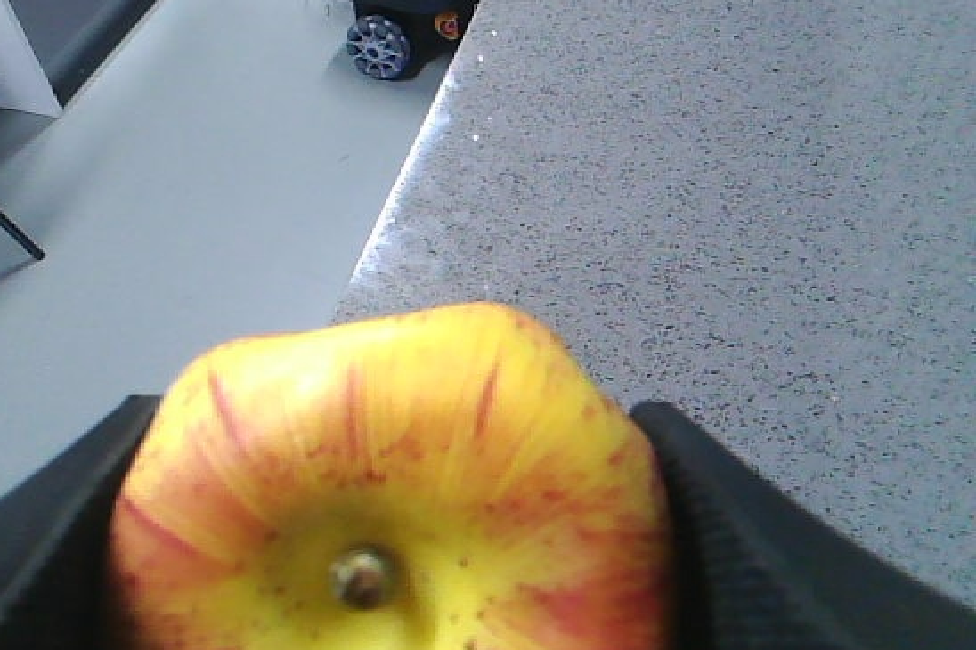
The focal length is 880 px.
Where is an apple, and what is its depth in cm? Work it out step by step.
Pixel: (399, 506)
Edges: (116, 500), (665, 500)
Size in the image = 665 - 116 = 549 px
Physical size: about 5.9 cm
Depth = focal length * physical size / size in the image = 880 * 5.9 / 549 = 9.5 cm
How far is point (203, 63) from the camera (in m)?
2.120
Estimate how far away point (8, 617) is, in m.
0.071
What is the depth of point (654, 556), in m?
0.092
